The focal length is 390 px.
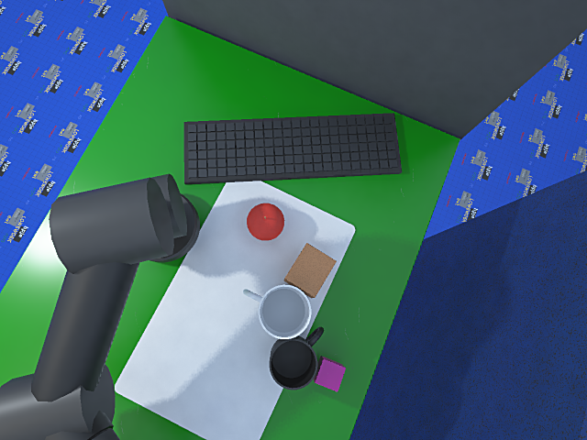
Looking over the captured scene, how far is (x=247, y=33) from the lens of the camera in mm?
818

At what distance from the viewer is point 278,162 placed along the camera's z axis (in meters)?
0.77

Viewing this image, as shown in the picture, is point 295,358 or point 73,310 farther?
point 295,358

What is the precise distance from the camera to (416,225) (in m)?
0.78

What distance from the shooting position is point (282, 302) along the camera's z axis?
28.61 inches

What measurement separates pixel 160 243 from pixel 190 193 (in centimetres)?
30.9

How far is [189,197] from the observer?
2.519ft

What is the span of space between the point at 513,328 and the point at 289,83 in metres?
0.68

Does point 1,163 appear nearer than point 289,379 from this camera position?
No

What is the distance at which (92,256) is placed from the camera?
1.508 ft

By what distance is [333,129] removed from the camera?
792mm

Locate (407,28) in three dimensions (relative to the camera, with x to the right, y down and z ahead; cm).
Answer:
(18.5, -30.9, 62.9)

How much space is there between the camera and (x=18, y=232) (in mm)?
1652

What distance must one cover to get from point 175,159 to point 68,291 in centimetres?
37.1

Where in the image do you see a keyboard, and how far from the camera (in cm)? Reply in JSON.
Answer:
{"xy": [290, 148], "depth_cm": 78.0}

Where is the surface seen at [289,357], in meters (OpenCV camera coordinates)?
(-0.007, 0.251, 0.707)

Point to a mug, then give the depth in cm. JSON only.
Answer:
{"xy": [282, 311], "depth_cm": 72.4}

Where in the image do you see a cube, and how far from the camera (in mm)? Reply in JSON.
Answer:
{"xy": [329, 373], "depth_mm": 671}

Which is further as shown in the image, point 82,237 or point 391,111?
point 391,111

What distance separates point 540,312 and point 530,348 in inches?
2.75
